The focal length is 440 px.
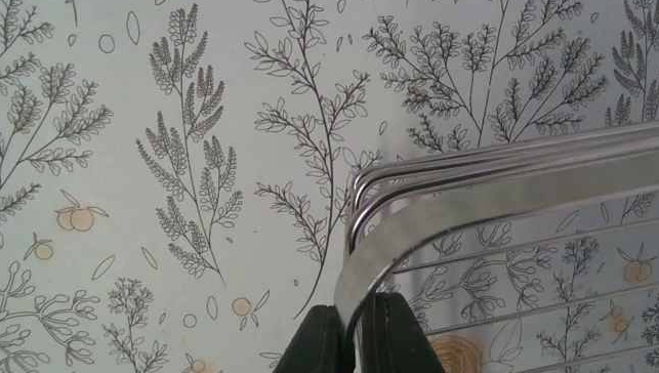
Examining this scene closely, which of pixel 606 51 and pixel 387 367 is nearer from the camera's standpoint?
pixel 387 367

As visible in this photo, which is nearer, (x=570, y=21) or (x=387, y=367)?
(x=387, y=367)

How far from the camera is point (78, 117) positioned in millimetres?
165

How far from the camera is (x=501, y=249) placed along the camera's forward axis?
0.201 meters

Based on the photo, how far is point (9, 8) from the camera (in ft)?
0.501

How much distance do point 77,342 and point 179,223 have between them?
0.229ft

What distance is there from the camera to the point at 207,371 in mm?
201

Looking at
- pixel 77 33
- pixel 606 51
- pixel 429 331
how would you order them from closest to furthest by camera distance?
1. pixel 77 33
2. pixel 606 51
3. pixel 429 331

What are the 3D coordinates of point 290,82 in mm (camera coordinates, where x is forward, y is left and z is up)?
(170, 15, 40)

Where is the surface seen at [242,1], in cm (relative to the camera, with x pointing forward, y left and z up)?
(16.0, 3.2, 6.8)

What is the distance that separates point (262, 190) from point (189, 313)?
0.064 meters

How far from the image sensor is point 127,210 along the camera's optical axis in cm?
17.7

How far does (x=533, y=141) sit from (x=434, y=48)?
60 mm

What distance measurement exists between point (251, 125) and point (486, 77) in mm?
97

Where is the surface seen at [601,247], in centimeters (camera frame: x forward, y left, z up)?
(20.7, -12.9, -2.9)

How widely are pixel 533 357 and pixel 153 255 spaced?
0.187m

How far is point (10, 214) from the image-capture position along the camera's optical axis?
0.172 meters

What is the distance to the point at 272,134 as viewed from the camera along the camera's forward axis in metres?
0.175

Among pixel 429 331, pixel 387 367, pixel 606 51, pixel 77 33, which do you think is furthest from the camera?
pixel 429 331

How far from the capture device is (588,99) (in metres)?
0.186

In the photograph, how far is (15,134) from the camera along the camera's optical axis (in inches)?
6.47

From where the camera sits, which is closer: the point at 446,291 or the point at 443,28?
the point at 443,28

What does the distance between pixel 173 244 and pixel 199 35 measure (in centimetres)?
8.4
